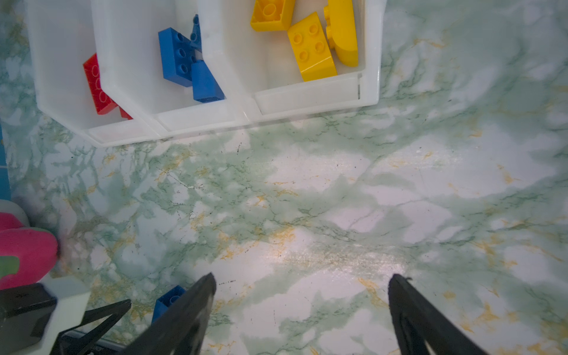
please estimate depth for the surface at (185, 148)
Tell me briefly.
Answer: 26.6 cm.
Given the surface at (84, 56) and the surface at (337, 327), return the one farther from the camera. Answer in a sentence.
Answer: The farther one is the surface at (84, 56).
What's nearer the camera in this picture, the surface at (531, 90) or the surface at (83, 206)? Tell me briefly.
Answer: Looks like the surface at (531, 90).
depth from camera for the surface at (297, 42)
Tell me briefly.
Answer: Maybe 18.8 cm.
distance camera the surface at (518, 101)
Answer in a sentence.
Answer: It's about 16.1 cm away.
